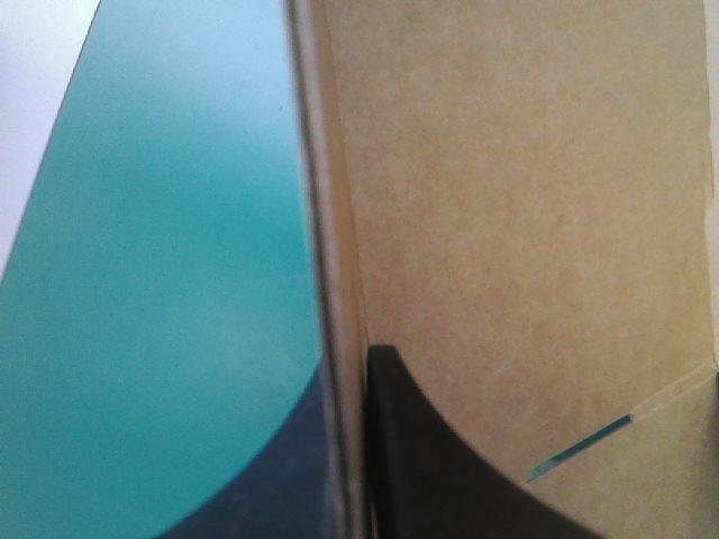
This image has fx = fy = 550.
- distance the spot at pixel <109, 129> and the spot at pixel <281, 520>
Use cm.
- 41.5 centimetres
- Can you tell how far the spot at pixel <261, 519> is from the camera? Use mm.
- 62 millimetres
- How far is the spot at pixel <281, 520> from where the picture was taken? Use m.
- 0.061 metres
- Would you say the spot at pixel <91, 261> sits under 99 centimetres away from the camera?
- yes
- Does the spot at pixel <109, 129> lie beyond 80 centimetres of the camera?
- no
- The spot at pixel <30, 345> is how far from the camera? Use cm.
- 46.2 centimetres
